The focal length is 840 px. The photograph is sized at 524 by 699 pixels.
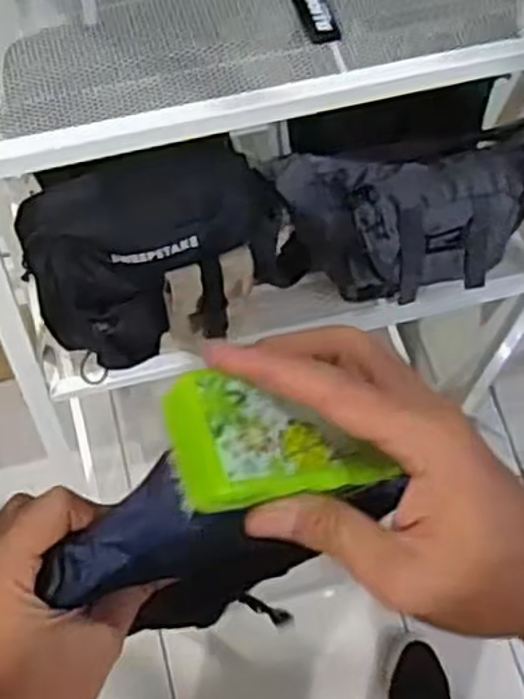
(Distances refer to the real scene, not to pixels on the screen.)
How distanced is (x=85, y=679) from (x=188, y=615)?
13.7 centimetres

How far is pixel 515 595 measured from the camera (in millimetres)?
314

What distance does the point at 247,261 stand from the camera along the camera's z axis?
742 millimetres

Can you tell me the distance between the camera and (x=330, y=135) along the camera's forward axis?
852 millimetres

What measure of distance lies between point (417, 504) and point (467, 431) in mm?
33

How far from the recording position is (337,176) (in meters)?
0.804

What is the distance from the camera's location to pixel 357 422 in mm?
316

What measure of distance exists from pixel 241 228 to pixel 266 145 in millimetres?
244

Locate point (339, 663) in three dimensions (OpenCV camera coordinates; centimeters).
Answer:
(12.0, 50.5, 137.4)

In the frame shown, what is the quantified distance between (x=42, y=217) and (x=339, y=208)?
0.282 meters

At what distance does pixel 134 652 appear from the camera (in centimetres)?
133.0

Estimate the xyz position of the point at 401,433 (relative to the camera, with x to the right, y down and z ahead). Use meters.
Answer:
(0.050, 0.031, 0.315)

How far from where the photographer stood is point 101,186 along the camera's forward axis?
0.713 meters

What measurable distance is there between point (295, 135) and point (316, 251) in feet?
0.584

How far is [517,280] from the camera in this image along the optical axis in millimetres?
948

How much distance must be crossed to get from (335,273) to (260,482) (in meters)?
0.597

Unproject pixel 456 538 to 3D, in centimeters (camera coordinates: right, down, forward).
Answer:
(6.9, 6.8, 31.2)

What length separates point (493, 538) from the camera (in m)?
0.312
